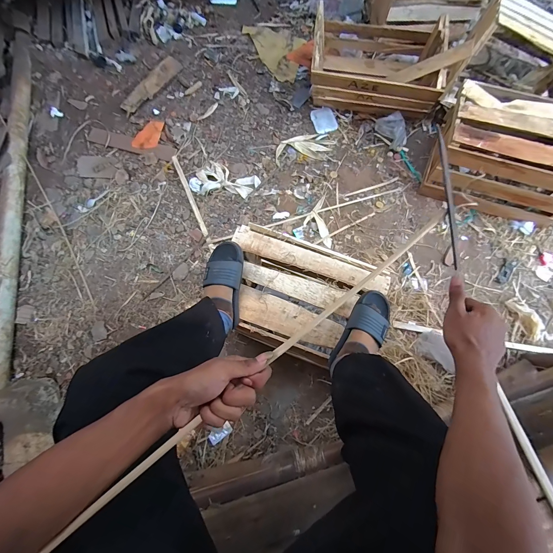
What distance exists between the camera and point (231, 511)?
2.690 ft

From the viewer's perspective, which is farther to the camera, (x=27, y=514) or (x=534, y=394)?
(x=534, y=394)

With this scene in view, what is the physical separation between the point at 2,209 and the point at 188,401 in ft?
5.939

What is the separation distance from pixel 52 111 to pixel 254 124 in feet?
3.958

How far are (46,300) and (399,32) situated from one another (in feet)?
7.506

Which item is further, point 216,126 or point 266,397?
point 216,126

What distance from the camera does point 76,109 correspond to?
1.682 metres

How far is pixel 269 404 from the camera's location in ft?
3.775

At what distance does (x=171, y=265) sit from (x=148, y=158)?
66.3cm

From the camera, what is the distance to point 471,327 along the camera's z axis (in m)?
0.396

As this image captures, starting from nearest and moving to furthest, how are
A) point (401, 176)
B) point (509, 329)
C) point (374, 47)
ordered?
point (509, 329) < point (401, 176) < point (374, 47)

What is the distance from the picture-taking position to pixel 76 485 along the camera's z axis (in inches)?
11.08

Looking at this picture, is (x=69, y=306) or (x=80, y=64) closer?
(x=69, y=306)

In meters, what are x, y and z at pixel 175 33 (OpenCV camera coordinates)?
(-0.665, -1.590, 1.853)

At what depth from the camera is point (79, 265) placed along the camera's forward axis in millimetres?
1394

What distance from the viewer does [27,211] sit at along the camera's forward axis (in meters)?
1.473

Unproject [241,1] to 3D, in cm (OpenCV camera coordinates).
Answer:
(-24.0, -188.4, 193.4)

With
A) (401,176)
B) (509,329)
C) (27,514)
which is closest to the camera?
(27,514)

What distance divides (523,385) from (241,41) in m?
2.346

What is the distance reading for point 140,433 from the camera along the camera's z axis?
0.310m

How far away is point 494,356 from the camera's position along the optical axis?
0.398 meters

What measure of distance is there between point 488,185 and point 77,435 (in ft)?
5.529

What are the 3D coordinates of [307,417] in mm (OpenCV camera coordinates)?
(125, 570, 1139)
